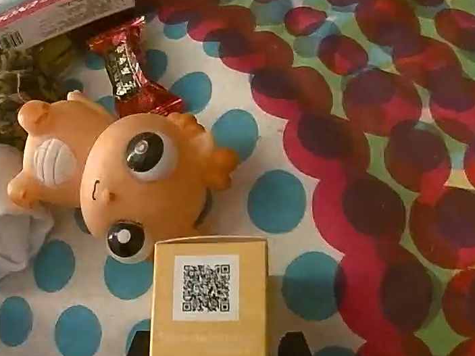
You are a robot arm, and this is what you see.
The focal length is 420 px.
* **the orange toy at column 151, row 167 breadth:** 5 cm
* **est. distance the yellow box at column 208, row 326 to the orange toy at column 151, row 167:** 6 cm
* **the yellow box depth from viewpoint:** 10 cm
